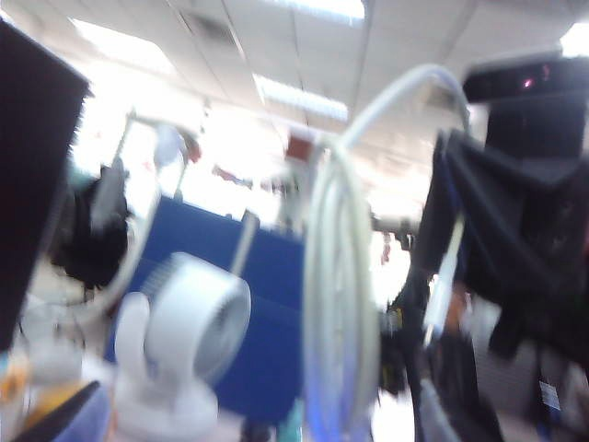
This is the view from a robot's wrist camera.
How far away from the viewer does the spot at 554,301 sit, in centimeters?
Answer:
21.5cm
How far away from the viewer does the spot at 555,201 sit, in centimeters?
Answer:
18.6cm
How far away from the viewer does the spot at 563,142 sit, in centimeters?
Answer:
21.0cm
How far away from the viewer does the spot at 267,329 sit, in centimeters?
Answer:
212.7cm
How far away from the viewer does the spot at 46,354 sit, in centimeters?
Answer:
56.3cm
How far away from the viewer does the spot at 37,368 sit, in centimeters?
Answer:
54.8cm
